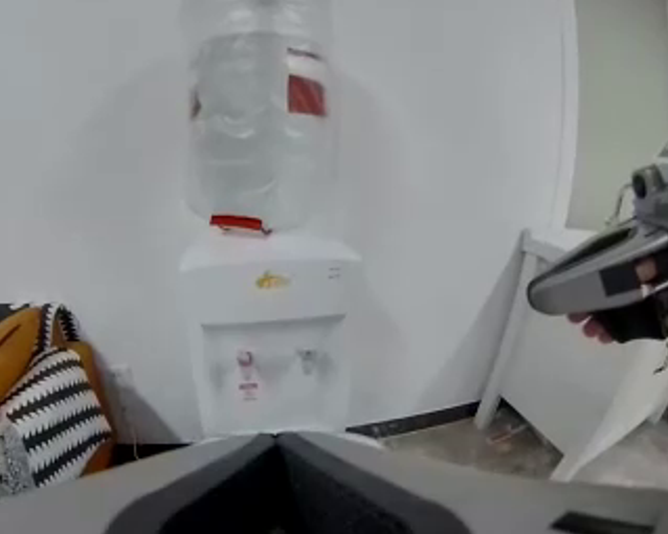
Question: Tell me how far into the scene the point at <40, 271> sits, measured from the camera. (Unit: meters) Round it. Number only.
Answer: 0.59

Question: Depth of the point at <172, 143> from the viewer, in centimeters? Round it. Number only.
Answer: 63

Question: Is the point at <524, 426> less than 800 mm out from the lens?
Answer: No.

